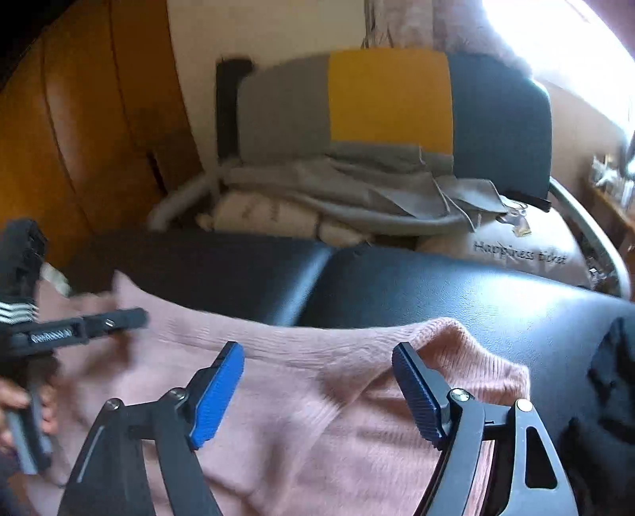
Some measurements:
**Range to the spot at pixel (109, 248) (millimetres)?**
446

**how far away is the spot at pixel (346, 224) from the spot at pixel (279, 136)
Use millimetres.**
476

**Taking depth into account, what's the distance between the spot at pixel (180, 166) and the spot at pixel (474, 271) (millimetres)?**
1409

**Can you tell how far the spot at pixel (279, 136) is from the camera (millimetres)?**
754

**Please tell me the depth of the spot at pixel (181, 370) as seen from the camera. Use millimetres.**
159

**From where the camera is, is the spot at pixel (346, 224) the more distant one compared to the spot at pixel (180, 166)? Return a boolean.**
False

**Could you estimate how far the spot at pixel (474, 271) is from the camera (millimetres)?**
246

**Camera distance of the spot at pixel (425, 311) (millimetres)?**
218

